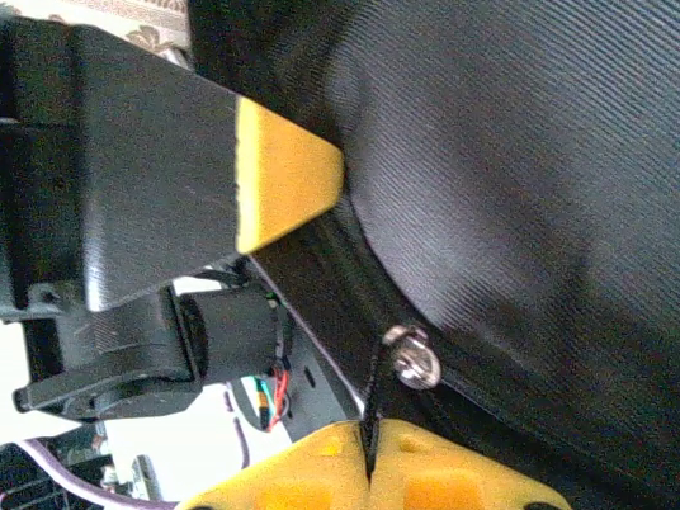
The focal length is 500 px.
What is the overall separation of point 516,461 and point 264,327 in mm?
242

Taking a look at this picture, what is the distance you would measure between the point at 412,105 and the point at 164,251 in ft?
0.216

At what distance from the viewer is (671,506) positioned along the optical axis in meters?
0.087

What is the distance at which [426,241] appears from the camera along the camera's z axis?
11.4 cm

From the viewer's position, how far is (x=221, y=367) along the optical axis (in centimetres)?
31.3

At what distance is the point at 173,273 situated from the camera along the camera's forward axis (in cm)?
11.4

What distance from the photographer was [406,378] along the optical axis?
4.40 inches

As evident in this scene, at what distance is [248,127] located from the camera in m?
0.109

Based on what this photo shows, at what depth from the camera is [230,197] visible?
11.2 centimetres

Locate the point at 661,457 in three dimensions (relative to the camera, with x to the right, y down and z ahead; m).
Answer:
(0.061, 0.039, 0.090)

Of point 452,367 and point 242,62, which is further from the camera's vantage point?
point 242,62

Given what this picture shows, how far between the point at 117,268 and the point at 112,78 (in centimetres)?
4.0

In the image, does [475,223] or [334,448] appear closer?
[334,448]

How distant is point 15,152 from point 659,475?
5.64 inches

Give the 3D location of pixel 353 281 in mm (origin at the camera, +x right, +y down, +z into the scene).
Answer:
(3, 7, 126)

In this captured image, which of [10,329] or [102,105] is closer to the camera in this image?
[102,105]

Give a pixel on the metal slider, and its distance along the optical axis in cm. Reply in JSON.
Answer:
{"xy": [414, 360], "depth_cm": 11.1}

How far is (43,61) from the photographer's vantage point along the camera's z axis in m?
0.102
